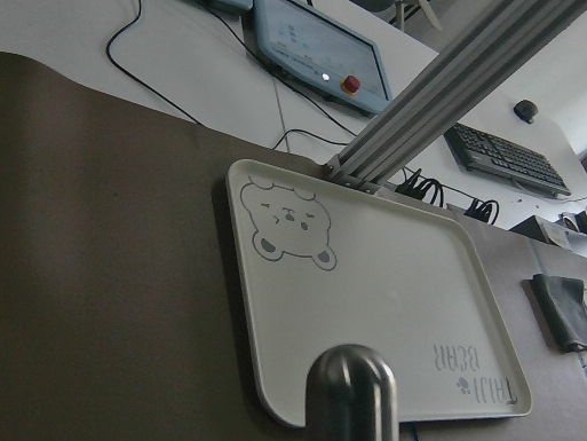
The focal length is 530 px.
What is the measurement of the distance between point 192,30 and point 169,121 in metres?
0.33

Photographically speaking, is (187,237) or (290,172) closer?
(187,237)

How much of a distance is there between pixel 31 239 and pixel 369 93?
64.2cm

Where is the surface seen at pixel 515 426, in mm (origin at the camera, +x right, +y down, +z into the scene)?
(221, 205, 514)

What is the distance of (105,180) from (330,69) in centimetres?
55.2

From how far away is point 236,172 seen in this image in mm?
449

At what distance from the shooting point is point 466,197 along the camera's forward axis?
89.6 cm

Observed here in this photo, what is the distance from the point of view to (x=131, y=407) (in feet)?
1.07

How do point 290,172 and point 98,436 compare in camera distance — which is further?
point 290,172

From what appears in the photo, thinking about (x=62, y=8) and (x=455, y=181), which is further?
(x=455, y=181)

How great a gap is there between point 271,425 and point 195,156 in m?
0.21

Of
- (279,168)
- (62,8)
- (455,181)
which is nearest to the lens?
(279,168)

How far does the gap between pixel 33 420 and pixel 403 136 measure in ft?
1.30

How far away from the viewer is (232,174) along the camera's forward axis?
1.450 feet

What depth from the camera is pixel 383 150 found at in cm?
54.4

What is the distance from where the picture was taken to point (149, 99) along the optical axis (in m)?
0.57

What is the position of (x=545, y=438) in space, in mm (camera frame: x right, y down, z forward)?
(260, 225, 532)

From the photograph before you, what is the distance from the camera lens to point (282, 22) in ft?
2.79

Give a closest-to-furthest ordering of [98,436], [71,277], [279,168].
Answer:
[98,436] → [71,277] → [279,168]

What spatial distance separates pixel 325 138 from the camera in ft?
2.48

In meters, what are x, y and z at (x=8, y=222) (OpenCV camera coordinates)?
(-0.173, 0.002, 0.330)

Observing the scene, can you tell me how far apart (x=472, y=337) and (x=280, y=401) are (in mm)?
247

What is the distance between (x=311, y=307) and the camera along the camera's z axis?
1.427 ft
